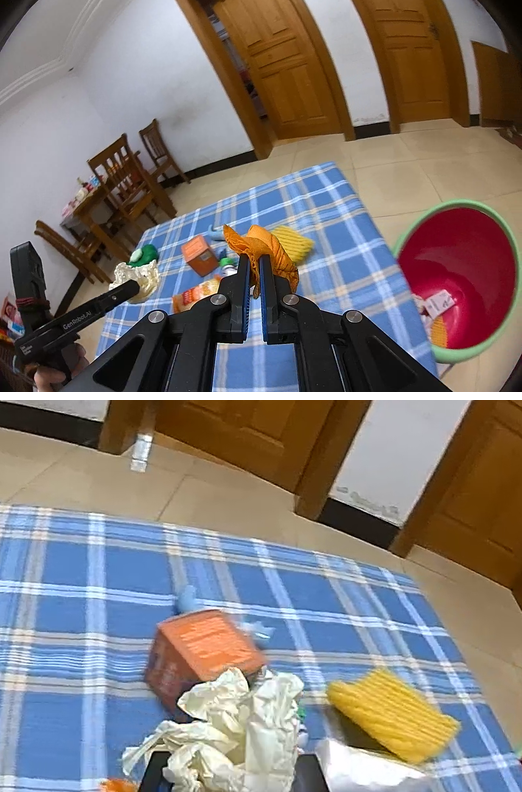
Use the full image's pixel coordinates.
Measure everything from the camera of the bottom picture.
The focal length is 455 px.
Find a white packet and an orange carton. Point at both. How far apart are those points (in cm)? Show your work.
White packet: pixel (371, 781), depth ≈ 23.9 cm
Orange carton: pixel (206, 652), depth ≈ 24.2 cm
Gap in the image plane ≈ 11.7 cm
Depth gap = 24.2 - 23.9 = 0.3 cm
Straight-line distance = √(gap in the image plane² + depth gap²) = √(11.7² + 0.3²) = 11.7 cm
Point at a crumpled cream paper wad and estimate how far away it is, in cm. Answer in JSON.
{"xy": [237, 772], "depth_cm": 10.0}
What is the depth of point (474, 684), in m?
0.386
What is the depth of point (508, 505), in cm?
189.5
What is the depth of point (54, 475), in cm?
151.7
